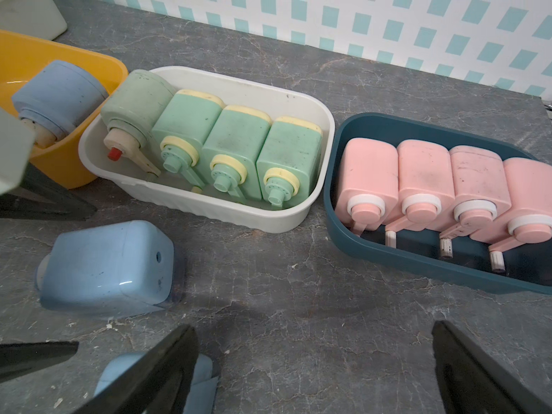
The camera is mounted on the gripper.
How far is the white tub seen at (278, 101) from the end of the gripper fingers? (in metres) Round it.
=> The fingertips are 0.28 m from the white tub seen at (278, 101).
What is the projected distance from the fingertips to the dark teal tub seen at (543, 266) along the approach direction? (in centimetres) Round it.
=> About 13 cm along the axis.
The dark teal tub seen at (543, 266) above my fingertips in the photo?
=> Yes.
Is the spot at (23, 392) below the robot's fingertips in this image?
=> Yes.
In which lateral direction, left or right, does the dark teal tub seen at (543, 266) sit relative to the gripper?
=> My answer: right.
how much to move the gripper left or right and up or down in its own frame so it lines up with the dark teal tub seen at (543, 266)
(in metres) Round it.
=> The sideways and vertical offset from the gripper's axis to the dark teal tub seen at (543, 266) is 0.23 m right and 0.07 m down.
